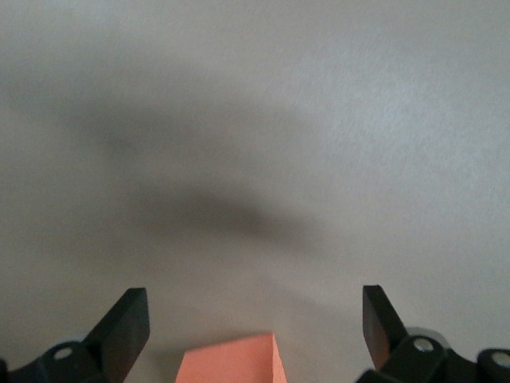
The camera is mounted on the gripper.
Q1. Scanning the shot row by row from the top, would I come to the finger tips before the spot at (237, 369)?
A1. yes

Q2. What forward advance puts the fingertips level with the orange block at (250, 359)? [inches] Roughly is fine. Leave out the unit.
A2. 2

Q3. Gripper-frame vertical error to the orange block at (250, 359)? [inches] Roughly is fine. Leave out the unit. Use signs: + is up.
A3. -3

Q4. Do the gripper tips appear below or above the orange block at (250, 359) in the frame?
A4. above

